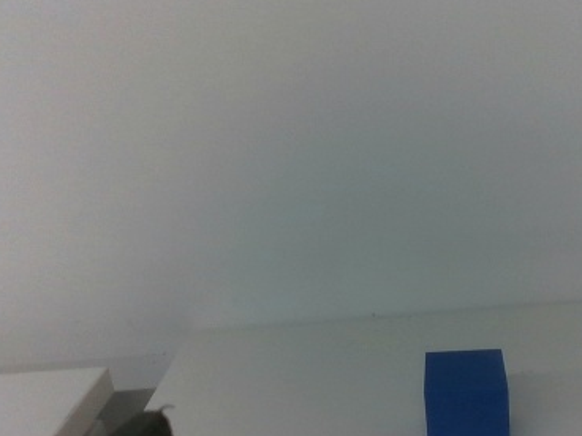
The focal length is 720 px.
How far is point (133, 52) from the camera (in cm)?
56.9
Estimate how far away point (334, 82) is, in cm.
57.2
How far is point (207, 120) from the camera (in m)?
0.588
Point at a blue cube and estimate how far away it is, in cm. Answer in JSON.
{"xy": [464, 375], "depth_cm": 44.4}
